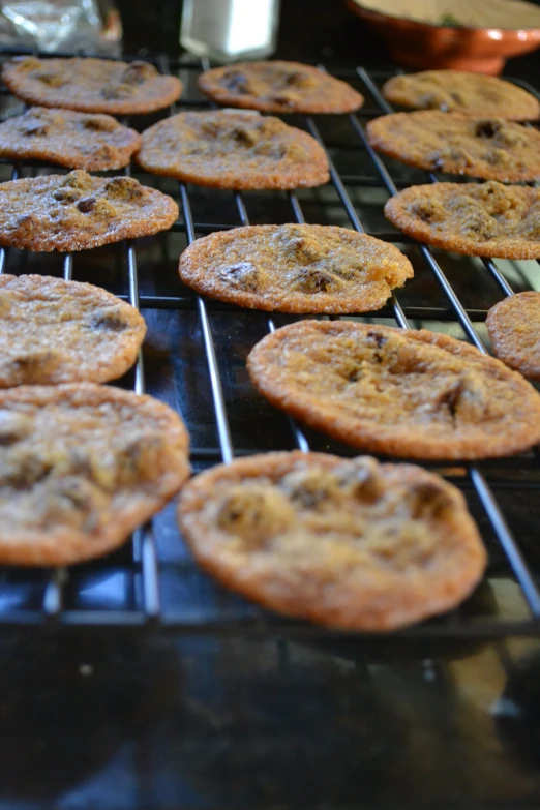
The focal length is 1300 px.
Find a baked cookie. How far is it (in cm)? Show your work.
Pixel: (334, 538)
Opposite edges: (179, 513), (485, 561)
Apparent span = √((485 − 179)² + (561 − 513)²) = 310 px
Physical span ≈ 7.3 cm
Distance from the camera = focal length × physical span / apparent span = 1300 × 7.3 / 310 = 30.6 cm
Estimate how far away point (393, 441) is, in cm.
34.1
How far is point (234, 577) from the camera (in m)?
0.293
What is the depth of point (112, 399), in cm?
34.9
